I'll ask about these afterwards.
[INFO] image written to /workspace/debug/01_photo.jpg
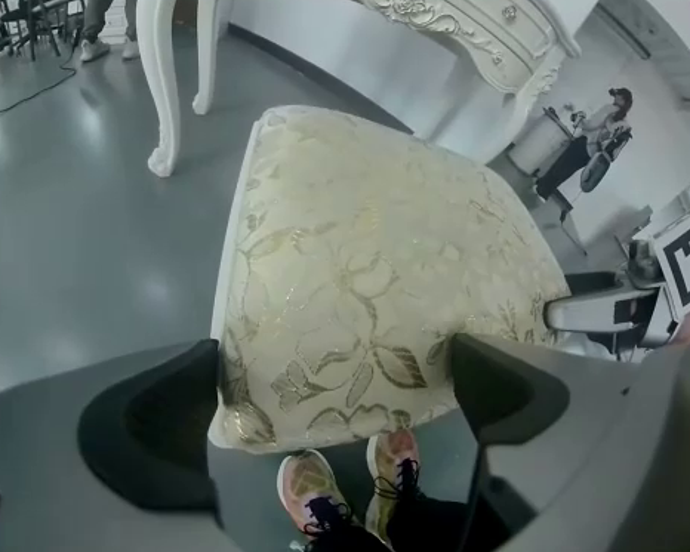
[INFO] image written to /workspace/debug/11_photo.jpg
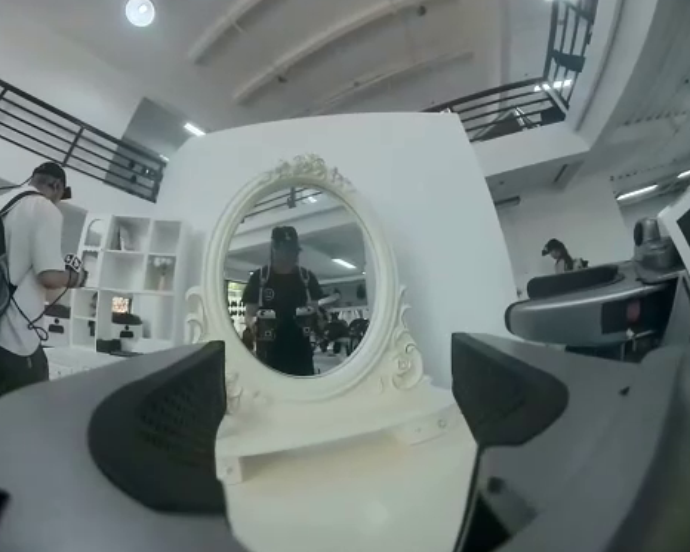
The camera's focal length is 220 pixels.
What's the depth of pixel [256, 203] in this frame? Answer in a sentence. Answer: Pixel [256, 203] sits about 59.0 centimetres away.
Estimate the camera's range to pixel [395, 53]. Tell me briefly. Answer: Around 274.0 centimetres.
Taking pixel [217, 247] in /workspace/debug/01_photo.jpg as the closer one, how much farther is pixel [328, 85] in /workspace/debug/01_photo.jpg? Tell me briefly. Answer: 58.0 centimetres.
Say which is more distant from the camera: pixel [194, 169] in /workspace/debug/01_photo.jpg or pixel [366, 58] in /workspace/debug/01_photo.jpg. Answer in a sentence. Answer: I think pixel [366, 58] in /workspace/debug/01_photo.jpg.
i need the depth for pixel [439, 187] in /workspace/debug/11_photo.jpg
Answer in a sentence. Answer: The camera is 82.3 centimetres from pixel [439, 187] in /workspace/debug/11_photo.jpg.
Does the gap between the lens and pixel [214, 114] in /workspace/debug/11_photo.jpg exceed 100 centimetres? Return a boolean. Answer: True
